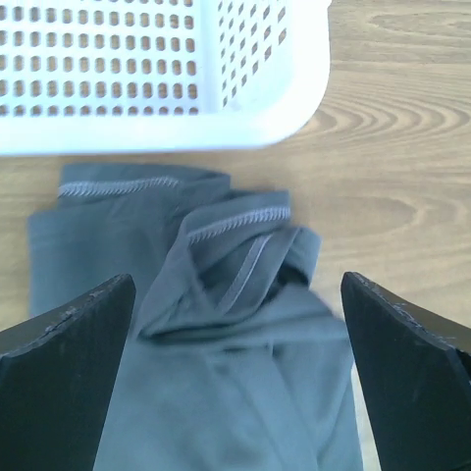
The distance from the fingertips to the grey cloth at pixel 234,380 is 10.3 cm.
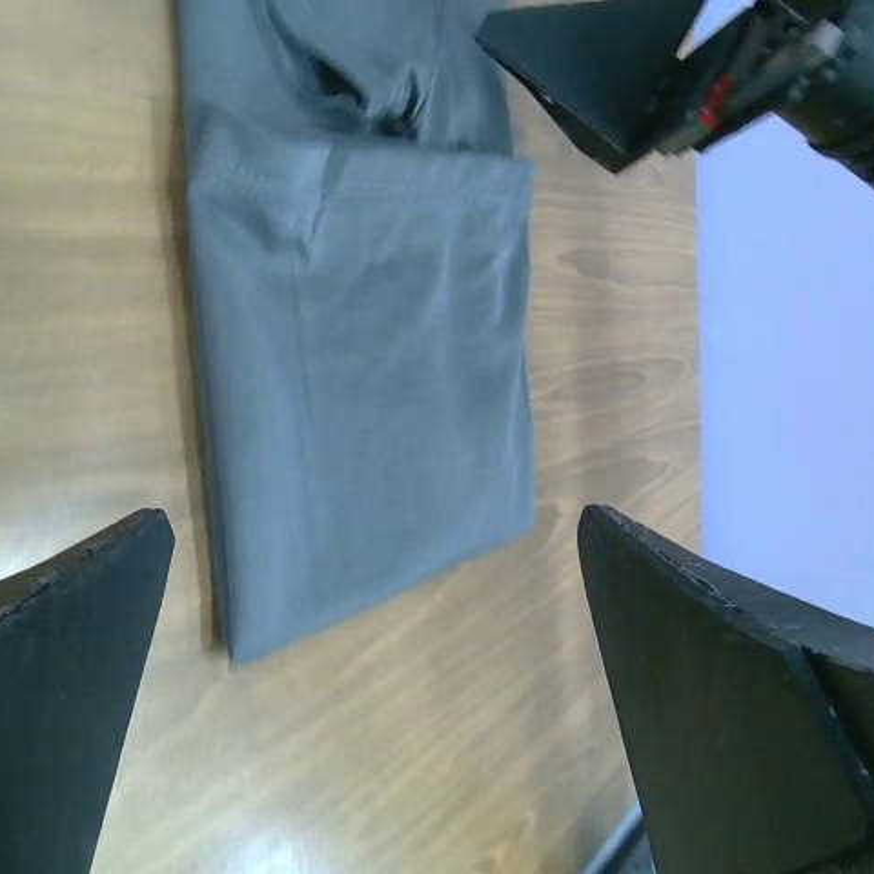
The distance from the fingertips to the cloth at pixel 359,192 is 14.9 cm.
